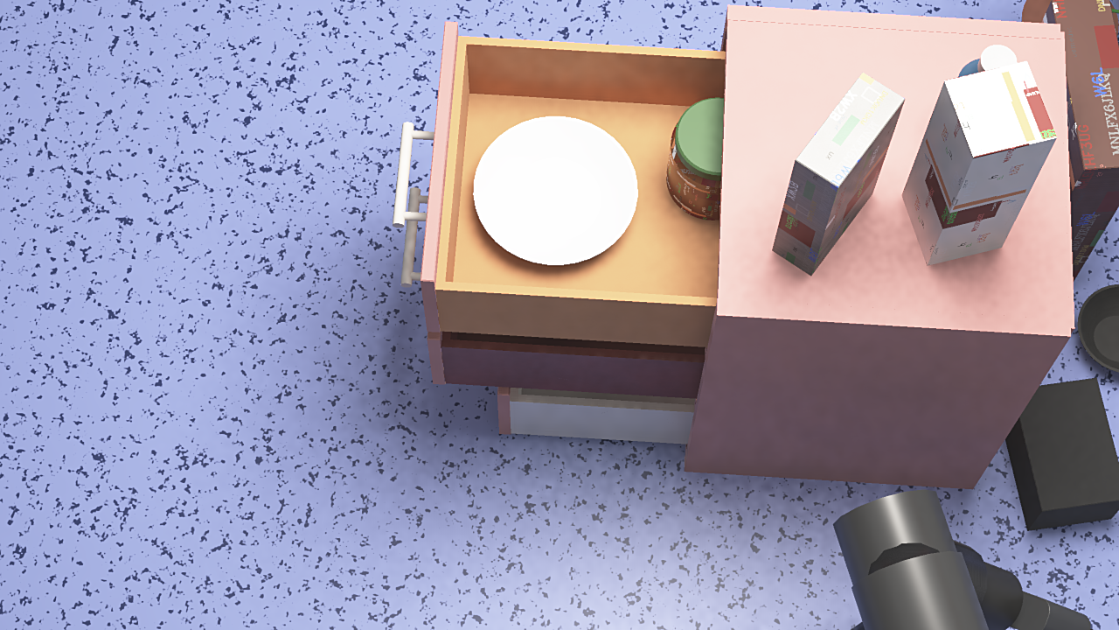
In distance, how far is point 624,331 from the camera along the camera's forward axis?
6.241 feet

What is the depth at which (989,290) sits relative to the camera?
179.9cm

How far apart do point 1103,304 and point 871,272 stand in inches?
21.52

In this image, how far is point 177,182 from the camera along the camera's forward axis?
231.0 cm

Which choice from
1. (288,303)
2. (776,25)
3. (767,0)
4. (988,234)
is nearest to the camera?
(988,234)

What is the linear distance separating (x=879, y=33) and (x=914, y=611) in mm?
532

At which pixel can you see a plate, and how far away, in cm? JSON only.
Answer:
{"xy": [555, 190], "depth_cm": 197.8}

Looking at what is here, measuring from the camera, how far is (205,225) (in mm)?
2291

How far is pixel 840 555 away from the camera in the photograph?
2.156 metres

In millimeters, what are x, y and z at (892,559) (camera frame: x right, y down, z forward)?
(287, 211, 1802)

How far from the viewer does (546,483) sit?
2.183 meters

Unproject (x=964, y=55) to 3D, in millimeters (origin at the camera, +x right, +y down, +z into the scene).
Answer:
(366, -234, 1886)

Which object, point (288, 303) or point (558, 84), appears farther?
point (288, 303)

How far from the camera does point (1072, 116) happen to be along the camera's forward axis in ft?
6.589

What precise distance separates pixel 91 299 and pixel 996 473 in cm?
98.3

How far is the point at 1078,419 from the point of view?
2.140 metres

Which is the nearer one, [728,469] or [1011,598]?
[1011,598]

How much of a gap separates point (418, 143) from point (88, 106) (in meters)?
0.374
